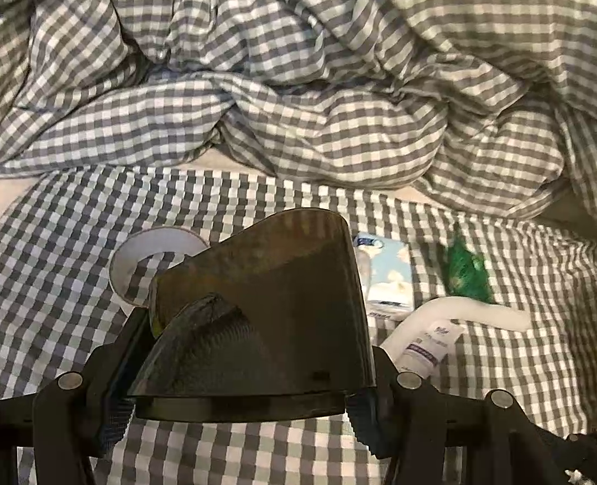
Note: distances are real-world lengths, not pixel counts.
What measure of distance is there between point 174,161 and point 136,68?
0.438 ft

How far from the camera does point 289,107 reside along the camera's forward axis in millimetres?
334

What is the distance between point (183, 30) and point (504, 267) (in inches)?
16.81

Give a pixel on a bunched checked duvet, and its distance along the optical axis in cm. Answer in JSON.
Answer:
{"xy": [251, 42], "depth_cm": 29.3}

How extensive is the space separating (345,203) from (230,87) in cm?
16.4

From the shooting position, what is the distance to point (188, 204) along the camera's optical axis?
0.323 m

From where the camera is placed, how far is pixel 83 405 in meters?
0.059

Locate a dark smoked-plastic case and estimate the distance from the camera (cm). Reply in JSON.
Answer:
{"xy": [267, 308], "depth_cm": 7.2}

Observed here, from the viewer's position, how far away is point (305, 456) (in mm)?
189

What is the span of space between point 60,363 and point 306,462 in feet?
0.600

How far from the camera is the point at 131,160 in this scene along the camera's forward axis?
326 mm

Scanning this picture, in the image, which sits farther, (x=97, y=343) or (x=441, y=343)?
(x=441, y=343)

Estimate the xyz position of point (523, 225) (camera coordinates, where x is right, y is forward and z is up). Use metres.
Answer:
(0.295, 0.374, 0.017)

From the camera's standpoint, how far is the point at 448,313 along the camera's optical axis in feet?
0.923

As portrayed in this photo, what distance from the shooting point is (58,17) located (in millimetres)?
219

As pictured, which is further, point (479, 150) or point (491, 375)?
point (479, 150)

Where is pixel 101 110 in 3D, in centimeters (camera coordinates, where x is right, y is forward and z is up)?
(-20.0, 29.2, 13.7)

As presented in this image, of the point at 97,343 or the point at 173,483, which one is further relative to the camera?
the point at 97,343

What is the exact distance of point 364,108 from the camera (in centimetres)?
33.7
